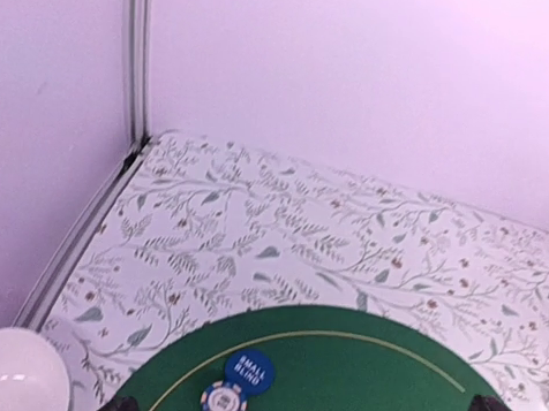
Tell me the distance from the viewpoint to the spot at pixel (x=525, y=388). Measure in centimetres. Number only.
38.5
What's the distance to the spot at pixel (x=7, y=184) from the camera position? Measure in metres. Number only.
0.351
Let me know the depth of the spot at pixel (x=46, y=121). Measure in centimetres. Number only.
39.6
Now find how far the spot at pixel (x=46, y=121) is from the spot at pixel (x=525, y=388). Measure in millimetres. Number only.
662
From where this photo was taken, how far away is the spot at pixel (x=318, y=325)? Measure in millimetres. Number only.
421
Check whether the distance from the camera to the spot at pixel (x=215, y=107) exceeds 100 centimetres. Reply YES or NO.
NO
